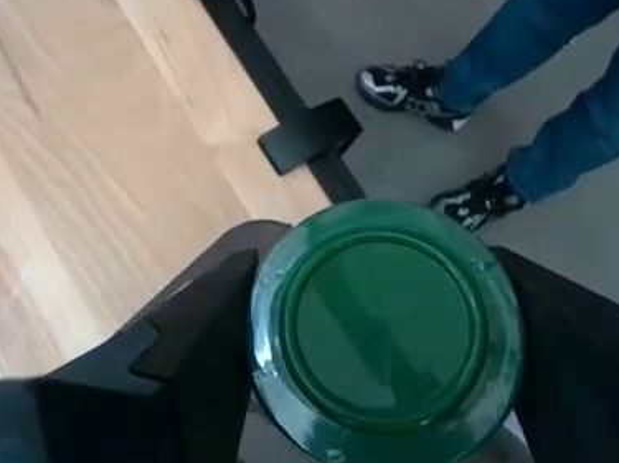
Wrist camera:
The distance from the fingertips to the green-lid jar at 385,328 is 1 inch.
